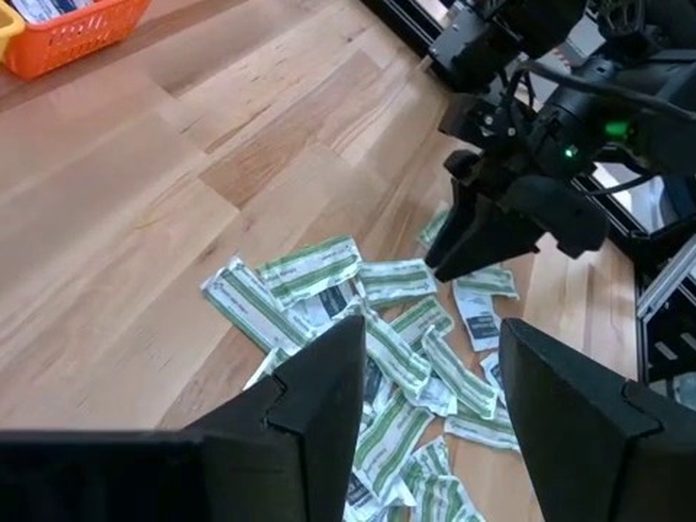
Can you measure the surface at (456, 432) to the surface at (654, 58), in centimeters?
about 29.8 centimetres

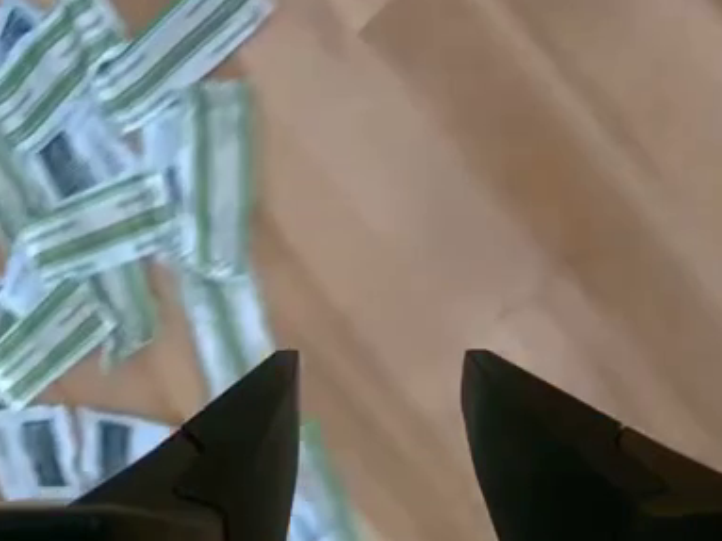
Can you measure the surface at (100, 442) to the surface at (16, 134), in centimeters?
about 15.5 centimetres

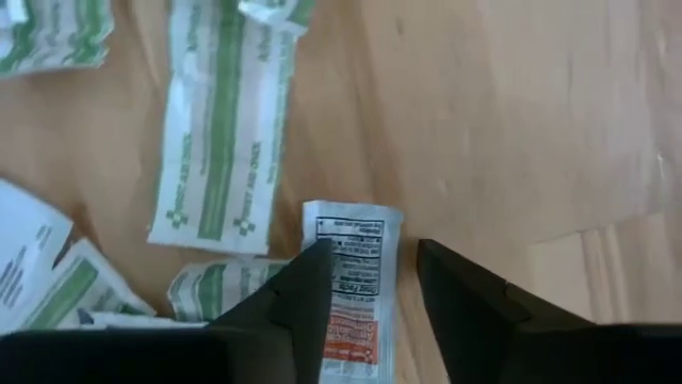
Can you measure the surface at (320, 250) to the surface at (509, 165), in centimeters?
about 5.4 centimetres

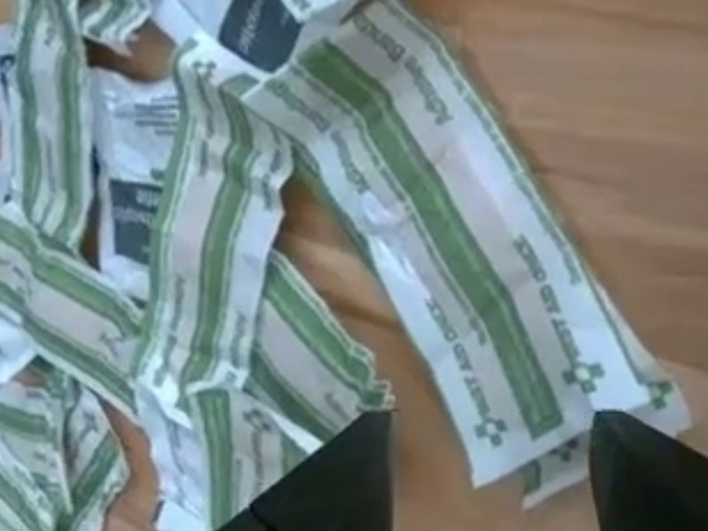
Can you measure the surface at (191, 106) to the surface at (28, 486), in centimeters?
about 15.0 centimetres

